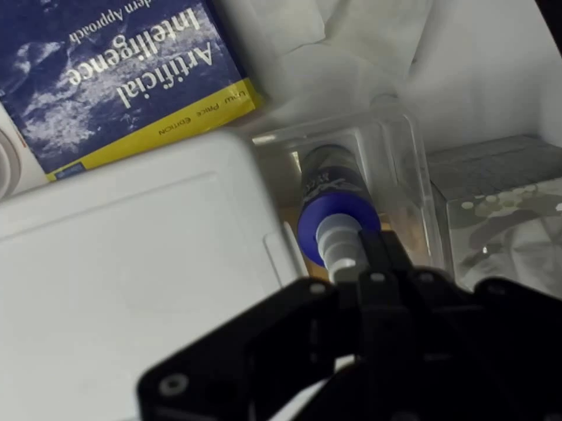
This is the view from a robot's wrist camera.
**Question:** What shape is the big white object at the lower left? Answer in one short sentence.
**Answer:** It is a flat rectangle with rounded corners.

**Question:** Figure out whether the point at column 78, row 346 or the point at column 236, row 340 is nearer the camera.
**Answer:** point at column 236, row 340

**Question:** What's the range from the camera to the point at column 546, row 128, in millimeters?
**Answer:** 379

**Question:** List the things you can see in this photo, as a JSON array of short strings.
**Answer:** ["blue and yellow book", "white rectangular lid or box", "bottle with a blue collar and white top", "clear plastic container", "silvery box", "black gripper"]

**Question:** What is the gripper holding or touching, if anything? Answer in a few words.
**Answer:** The white top of a blue-collared bottle

